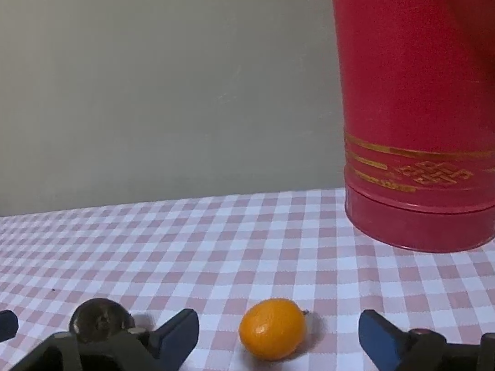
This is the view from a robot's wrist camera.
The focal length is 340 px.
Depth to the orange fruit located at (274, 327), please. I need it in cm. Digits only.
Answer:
16
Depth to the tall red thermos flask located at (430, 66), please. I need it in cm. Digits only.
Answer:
17
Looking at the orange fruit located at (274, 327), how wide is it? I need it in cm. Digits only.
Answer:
3
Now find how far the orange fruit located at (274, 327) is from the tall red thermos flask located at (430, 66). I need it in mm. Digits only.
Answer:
176
